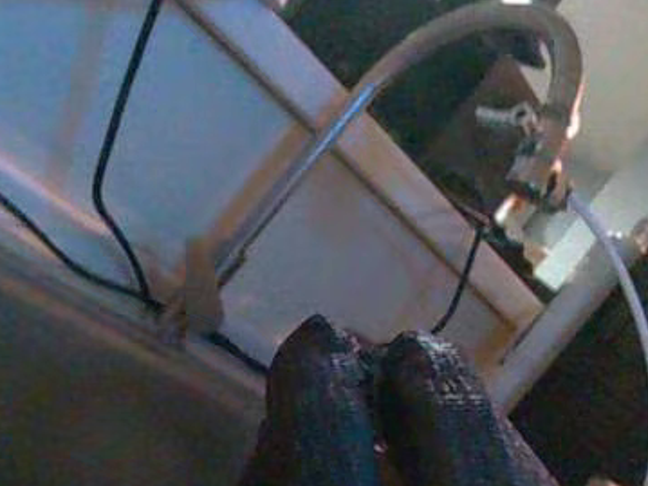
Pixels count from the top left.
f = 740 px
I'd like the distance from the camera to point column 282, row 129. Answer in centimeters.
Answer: Approximately 59.3 cm
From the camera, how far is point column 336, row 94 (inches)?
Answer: Approximately 23.1 in
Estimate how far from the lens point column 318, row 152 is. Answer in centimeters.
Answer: Approximately 55.4 cm
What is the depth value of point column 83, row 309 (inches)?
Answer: Approximately 18.2 in
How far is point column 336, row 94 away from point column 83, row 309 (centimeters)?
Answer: Approximately 26.0 cm
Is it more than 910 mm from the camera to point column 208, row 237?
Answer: No
